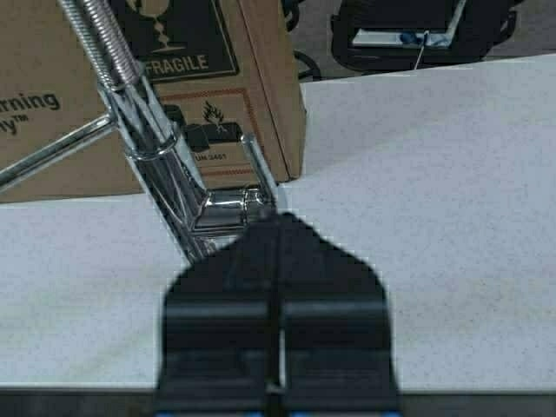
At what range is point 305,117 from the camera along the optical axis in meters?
0.739

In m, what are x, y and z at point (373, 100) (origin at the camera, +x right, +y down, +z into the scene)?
(0.096, -0.127, 0.752)

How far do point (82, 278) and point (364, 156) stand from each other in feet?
1.162

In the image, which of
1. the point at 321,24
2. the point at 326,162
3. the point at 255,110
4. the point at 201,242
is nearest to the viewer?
the point at 201,242

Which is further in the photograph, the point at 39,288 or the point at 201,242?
the point at 39,288

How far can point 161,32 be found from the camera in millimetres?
538

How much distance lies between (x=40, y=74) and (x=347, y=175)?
0.351 metres

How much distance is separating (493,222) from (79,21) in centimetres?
43.5

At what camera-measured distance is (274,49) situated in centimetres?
59.7

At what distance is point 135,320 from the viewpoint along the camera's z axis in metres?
0.568

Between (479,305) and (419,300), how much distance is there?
54mm

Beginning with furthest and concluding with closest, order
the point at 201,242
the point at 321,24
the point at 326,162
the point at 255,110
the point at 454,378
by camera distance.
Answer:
the point at 321,24
the point at 326,162
the point at 255,110
the point at 454,378
the point at 201,242

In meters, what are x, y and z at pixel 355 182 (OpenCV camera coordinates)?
(0.063, -0.014, 0.651)

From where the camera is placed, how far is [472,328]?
0.495 m

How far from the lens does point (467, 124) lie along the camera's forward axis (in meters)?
0.682

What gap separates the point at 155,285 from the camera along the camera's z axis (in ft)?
1.953

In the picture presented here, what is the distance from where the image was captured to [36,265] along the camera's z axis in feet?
2.130

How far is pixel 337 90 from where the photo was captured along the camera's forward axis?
2.567 ft

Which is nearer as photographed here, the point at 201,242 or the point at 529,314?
the point at 201,242

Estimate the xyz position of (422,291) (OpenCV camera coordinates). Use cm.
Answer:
(11.5, 9.3, 53.1)

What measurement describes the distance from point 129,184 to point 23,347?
0.220 metres

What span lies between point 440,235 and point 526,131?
0.619ft
